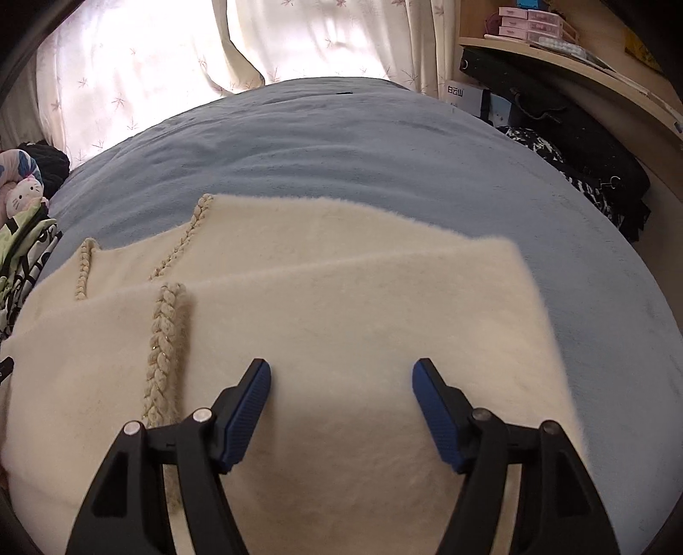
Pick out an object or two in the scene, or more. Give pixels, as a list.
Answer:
- shelf [568,64]

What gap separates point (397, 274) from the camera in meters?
0.151

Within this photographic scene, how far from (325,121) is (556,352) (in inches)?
17.22

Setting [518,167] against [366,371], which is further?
[518,167]

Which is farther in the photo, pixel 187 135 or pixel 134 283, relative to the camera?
pixel 187 135

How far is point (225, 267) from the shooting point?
16.8cm

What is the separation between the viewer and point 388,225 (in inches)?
7.26

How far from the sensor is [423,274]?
0.150 metres

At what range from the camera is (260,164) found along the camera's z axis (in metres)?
0.281

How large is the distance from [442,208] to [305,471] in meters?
0.215

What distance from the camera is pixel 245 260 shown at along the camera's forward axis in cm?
17.0

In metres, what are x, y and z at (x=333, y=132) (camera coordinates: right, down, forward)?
(-0.014, -0.240, 0.335)

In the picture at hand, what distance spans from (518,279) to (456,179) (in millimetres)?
156

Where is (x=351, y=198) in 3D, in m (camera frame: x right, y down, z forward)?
(0.008, -0.084, 0.220)

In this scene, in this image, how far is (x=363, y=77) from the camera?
28.02 inches

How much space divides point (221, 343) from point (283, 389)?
0.139 ft

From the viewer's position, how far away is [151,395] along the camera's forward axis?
0.098m

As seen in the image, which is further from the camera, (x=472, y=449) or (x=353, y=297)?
(x=353, y=297)
